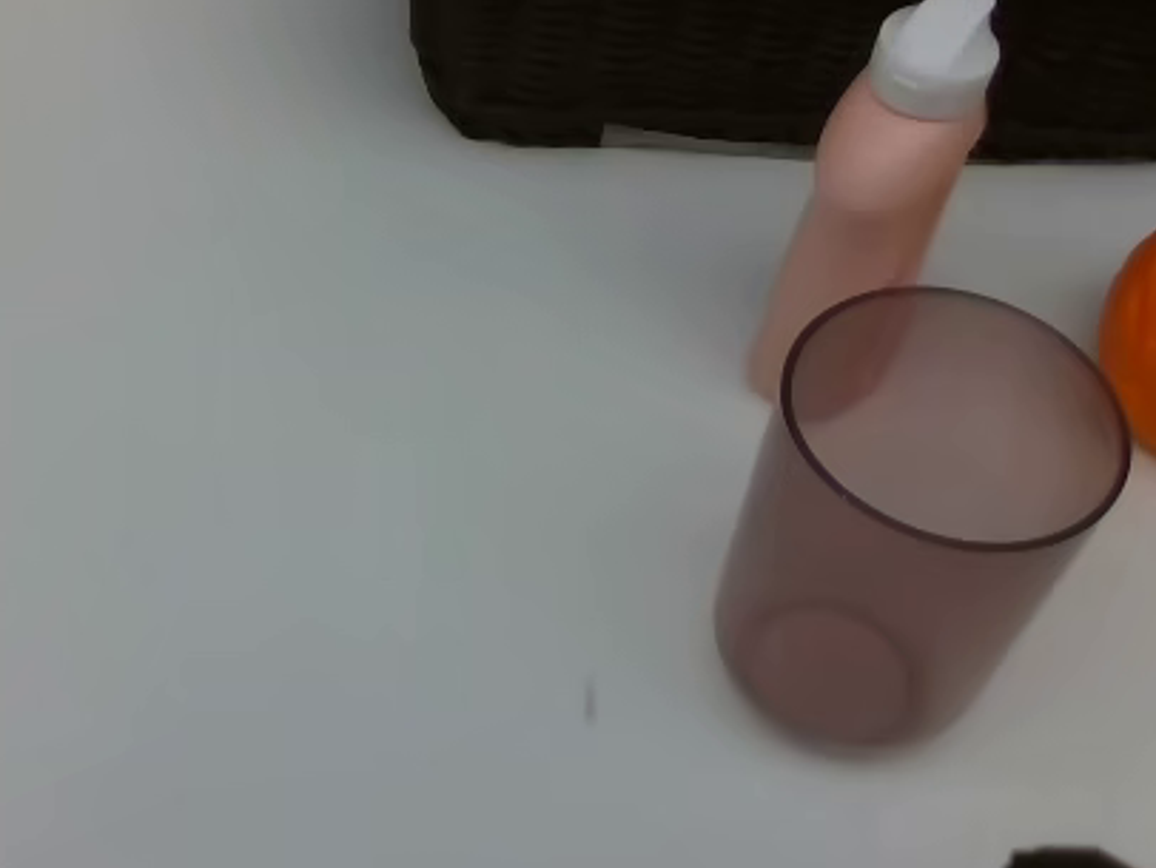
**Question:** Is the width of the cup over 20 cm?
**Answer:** no

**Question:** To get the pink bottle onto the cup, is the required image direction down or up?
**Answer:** down

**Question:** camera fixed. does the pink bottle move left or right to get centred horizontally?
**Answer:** left

